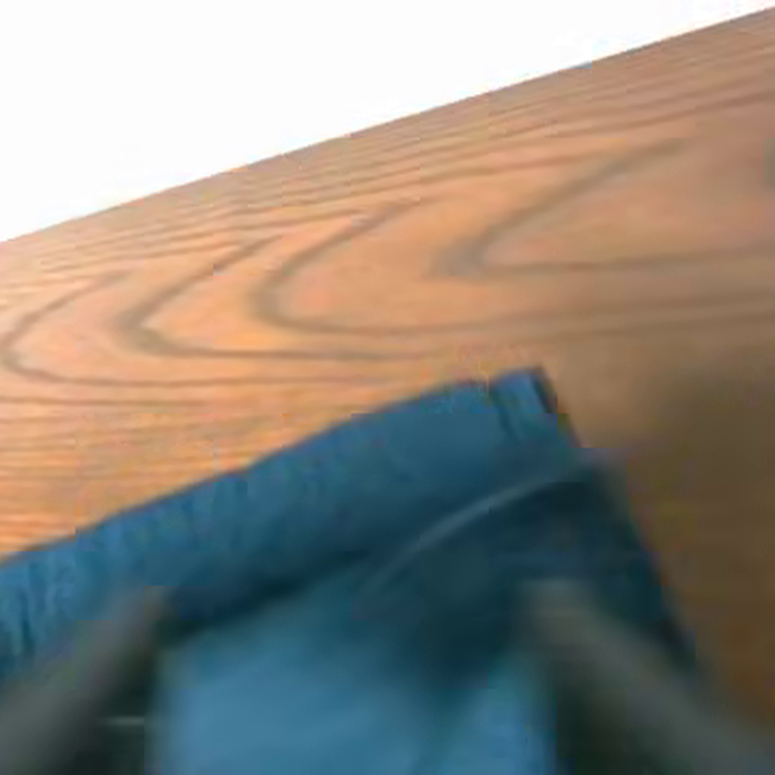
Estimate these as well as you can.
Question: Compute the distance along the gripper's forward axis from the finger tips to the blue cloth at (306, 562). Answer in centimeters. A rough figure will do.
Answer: about 15 cm

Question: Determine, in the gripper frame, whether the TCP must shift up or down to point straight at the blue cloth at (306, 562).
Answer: down

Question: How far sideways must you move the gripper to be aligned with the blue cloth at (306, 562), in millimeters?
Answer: left: 16 mm

